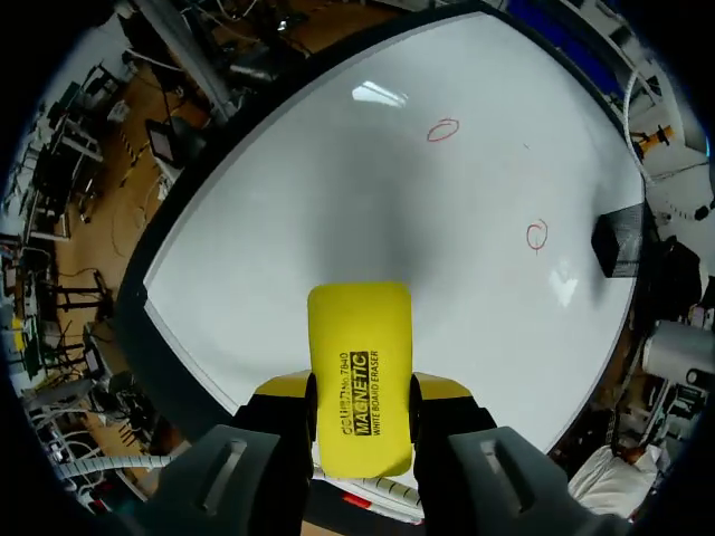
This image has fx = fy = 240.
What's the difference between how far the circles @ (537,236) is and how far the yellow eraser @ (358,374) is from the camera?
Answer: Approx. 112 millimetres.
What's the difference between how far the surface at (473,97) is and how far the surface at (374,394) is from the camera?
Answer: Approx. 121 millimetres.
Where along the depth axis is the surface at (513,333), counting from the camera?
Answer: Approx. 199 millimetres.
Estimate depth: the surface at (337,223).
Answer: Approx. 200 millimetres.
